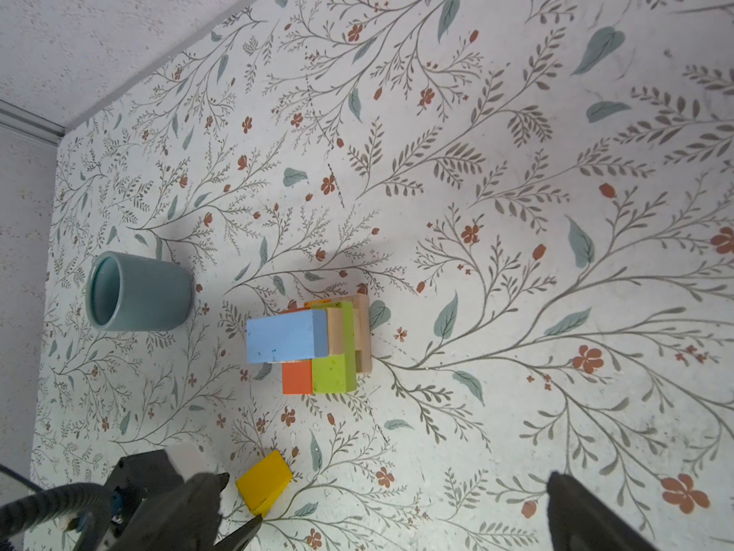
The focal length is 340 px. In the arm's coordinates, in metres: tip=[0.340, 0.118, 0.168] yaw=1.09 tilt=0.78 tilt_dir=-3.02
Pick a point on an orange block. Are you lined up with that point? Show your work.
Orange block: pixel (297, 372)
Where the gripper would land if lowered straight down: (495, 412)
Offset right in the picture: about -0.133 m
Offset up in the picture: about 0.024 m
Picture right, in the arm's axes = (cos(yaw), sin(yaw)) = (cos(1.09), sin(1.09)) = (0.462, 0.887)
Picture up, in the arm's axes = (-sin(yaw), cos(yaw)) = (-0.887, 0.462)
Move = offset right * picture right + offset up * picture up = -0.133 * (0.462, 0.887) + 0.024 * (-0.887, 0.462) = (-0.083, -0.107) m
Target = tip + move = (0.340, 0.118) + (-0.083, -0.107) = (0.257, 0.011) m
Distance to move = sqrt((-0.083)^2 + (-0.107)^2) = 0.135 m
Lined up (within 0.02 m)? 0.135 >= 0.02, so no
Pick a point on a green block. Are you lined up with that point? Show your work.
Green block: pixel (334, 372)
Where the gripper would land if lowered straight down: (495, 412)
Offset right in the picture: about -0.099 m
Offset up in the picture: about 0.025 m
Picture right, in the arm's axes = (cos(yaw), sin(yaw)) = (cos(1.09), sin(1.09)) = (0.462, 0.887)
Picture up, in the arm's axes = (-sin(yaw), cos(yaw)) = (-0.887, 0.462)
Move = offset right * picture right + offset up * picture up = -0.099 * (0.462, 0.887) + 0.025 * (-0.887, 0.462) = (-0.068, -0.076) m
Target = tip + move = (0.340, 0.118) + (-0.068, -0.076) = (0.272, 0.042) m
Distance to move = sqrt((-0.068)^2 + (-0.076)^2) = 0.102 m
Lined up (within 0.02 m)? 0.102 >= 0.02, so no
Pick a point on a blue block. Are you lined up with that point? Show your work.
Blue block: pixel (287, 337)
Where the gripper would land if lowered straight down: (495, 412)
Offset right in the picture: about -0.114 m
Offset up in the picture: about 0.046 m
Picture right, in the arm's axes = (cos(yaw), sin(yaw)) = (cos(1.09), sin(1.09)) = (0.462, 0.887)
Picture up, in the arm's axes = (-sin(yaw), cos(yaw)) = (-0.887, 0.462)
Move = offset right * picture right + offset up * picture up = -0.114 * (0.462, 0.887) + 0.046 * (-0.887, 0.462) = (-0.093, -0.080) m
Target = tip + move = (0.340, 0.118) + (-0.093, -0.080) = (0.247, 0.038) m
Distance to move = sqrt((-0.093)^2 + (-0.080)^2) = 0.123 m
Lined up (within 0.02 m)? 0.123 >= 0.02, so no
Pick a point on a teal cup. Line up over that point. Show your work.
Teal cup: pixel (137, 288)
Where the gripper would land if lowered straight down: (495, 412)
Offset right in the picture: about -0.328 m
Offset up in the picture: about 0.099 m
Picture right, in the arm's axes = (cos(yaw), sin(yaw)) = (cos(1.09), sin(1.09)) = (0.462, 0.887)
Picture up, in the arm's axes = (-sin(yaw), cos(yaw)) = (-0.887, 0.462)
Move = offset right * picture right + offset up * picture up = -0.328 * (0.462, 0.887) + 0.099 * (-0.887, 0.462) = (-0.239, -0.245) m
Target = tip + move = (0.340, 0.118) + (-0.239, -0.245) = (0.101, -0.127) m
Distance to move = sqrt((-0.239)^2 + (-0.245)^2) = 0.342 m
Lined up to begin with (within 0.02 m)? 0.342 >= 0.02, so no
